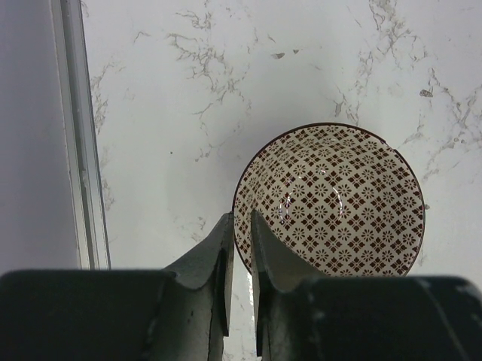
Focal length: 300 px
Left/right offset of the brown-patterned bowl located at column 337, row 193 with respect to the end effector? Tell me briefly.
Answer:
Best guess: 7.4 centimeters right.
